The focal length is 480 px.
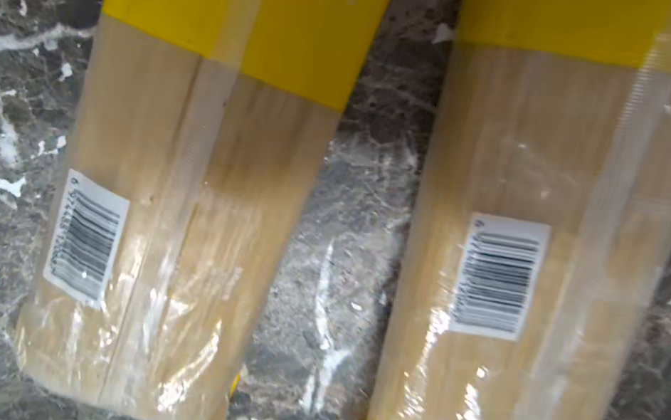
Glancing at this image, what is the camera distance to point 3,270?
0.567 feet

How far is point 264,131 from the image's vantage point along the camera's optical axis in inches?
5.63

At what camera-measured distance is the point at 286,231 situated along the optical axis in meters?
0.152

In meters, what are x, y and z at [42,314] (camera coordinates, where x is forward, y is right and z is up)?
(0.156, -0.104, -0.035)

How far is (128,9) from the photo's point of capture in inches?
5.21

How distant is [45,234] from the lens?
0.511ft

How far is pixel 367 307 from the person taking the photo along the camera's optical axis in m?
0.192

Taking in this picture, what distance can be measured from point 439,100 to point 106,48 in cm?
11.1

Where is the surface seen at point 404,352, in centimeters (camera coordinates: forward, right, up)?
(17.3, 2.2, -4.6)

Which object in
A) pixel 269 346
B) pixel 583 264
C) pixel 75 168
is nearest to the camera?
pixel 75 168

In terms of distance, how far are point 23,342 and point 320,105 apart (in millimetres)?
136

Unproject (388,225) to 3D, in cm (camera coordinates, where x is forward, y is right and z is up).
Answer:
(18.4, 1.8, -0.5)

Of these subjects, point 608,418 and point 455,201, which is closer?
point 455,201

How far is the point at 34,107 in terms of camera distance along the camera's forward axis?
6.19 inches

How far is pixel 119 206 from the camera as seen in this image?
5.73 inches

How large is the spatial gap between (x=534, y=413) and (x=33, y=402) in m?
0.198

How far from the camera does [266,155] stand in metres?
0.145

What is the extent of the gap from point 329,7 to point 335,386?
0.138m

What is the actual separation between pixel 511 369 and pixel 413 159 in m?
0.074

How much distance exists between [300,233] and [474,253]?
6.0cm

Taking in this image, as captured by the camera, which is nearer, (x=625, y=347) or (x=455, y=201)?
(x=455, y=201)

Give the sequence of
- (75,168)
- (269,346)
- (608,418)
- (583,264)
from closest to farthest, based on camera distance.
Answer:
(75,168) → (583,264) → (269,346) → (608,418)
